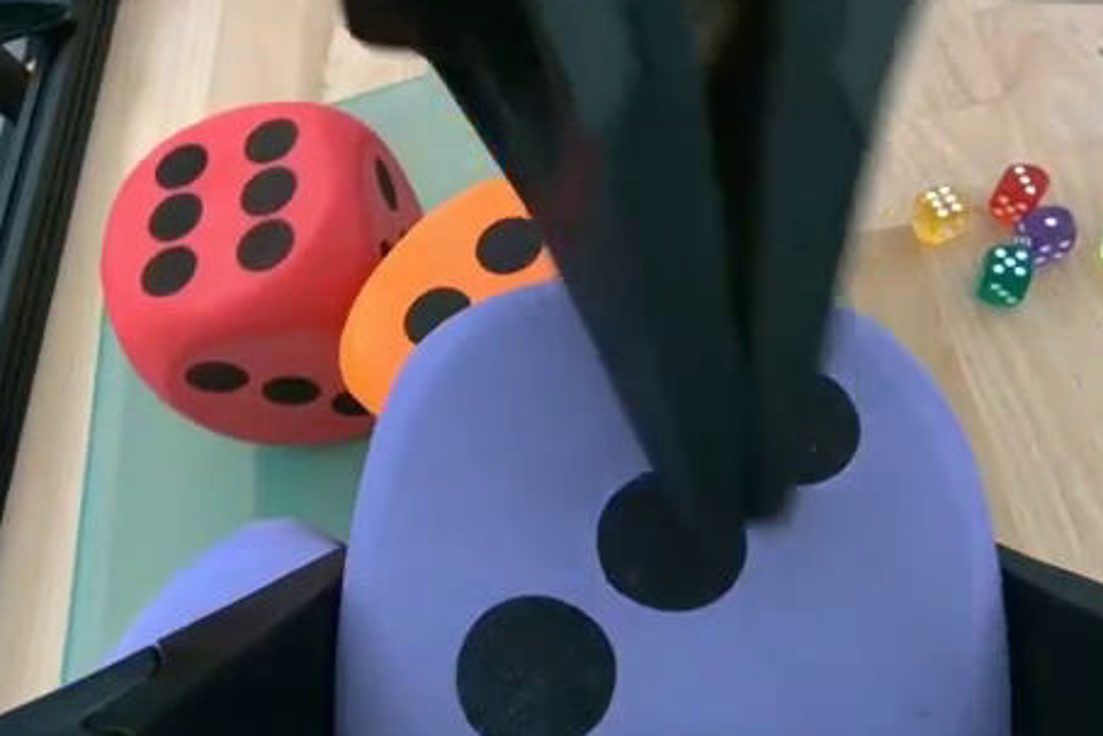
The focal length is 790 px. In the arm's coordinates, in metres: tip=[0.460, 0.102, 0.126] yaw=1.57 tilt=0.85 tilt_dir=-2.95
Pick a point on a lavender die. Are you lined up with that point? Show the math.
Lavender die: pixel (659, 642)
Going straight down, the gripper lands at: (662, 568)
Error right in the picture ≈ 0.003 m
Error up in the picture ≈ -0.016 m
Picture right, in the arm's axes = (cos(yaw), sin(yaw)) = (cos(1.57), sin(1.57)) = (0.001, 1.000)
Picture up, in the arm's axes = (-sin(yaw), cos(yaw)) = (-1.000, 0.001)
Move = error right * picture right + error up * picture up = 0.003 * (0.001, 1.000) + (-0.016) * (-1.000, 0.001) = (0.016, 0.003) m
Target = tip + move = (0.460, 0.102) + (0.016, 0.003) = (0.476, 0.105) m
Length of the move = sqrt(0.016^2 + 0.003^2) = 0.016 m
Lined up (within 0.02 m)? 0.016 < 0.02, so yes
